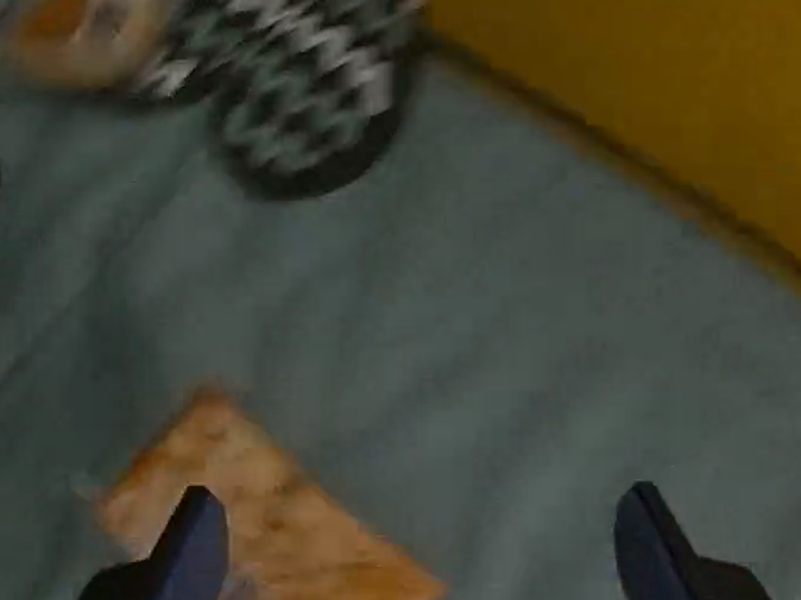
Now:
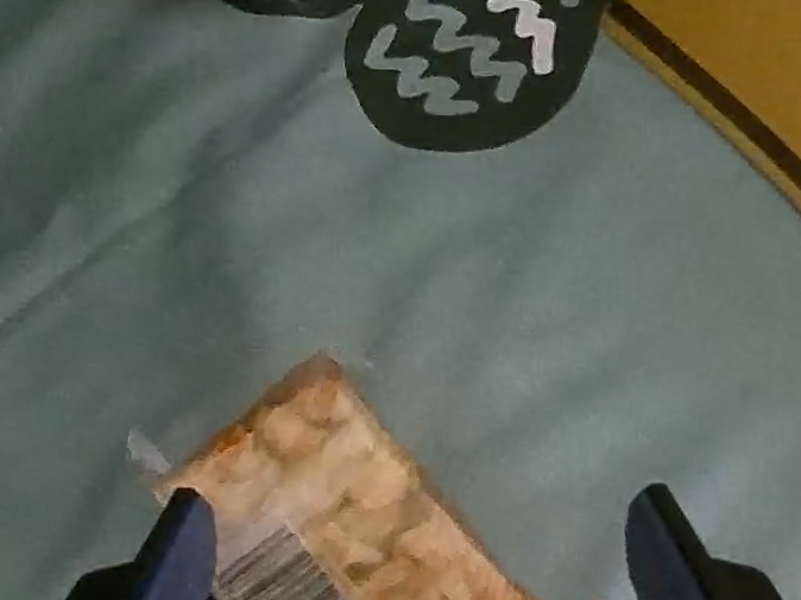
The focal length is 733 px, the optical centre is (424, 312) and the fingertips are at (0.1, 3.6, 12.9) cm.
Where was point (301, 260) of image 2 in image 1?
[192, 315]
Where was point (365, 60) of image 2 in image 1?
[226, 135]
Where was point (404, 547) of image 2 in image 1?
[284, 521]
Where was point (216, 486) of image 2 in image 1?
[141, 497]
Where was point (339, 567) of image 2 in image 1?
[237, 545]
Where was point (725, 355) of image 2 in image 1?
[573, 323]
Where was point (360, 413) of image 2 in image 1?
[238, 423]
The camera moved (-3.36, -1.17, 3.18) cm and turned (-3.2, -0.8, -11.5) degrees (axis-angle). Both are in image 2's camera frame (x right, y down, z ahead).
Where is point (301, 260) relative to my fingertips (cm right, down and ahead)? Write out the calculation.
In image 1: (192, 315)
Lens distortion: too large to triangulate
Depth by eye ≈ 18.7 cm
Right of the camera = (x − centre x) × depth / focal length = (301 − 424) × 18.7 / 733 = -3.1 cm
Down from the camera = (y − centre y) × depth / focal length = (260 − 312) × 18.7 / 733 = -1.3 cm
From the fingertips = (right, down, depth) − fingertips = (-3.1, -1.3, 18.7) − (0.1, 3.6, 12.9) = (-3.2, -4.9, 5.8) cm
Between the fingers? no
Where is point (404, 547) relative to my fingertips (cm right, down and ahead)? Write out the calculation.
In image 1: (284, 521)
Lens distortion: small
Without the rotation = (284, 521) rotated by (3.2, 0.8, 11.5) degrees = (262, 447)
Disparity in x = 262 − 404 = -142 px
Pixels from centre = 262 − 424 = -162 px
Depth = (focal length × move right − pixels from centre × move ahead) / disparity = (733 × (-3.36) − (-162) × 3.18) / (-142) = (-2462.88 − (-515.16)) / (-142) = -1947.72 / (-142) = 13.7 cm
Right of the camera ≈ -0.4 cm
Down from the camera ≈ 4.6 cm
From the fingertips = (right, down, depth) − fingertips = (-0.4, 4.6, 13.7) − (0.1, 3.6, 12.9) = (-0.5, 1.0, 0.8) cm
Between the fingers? maybe
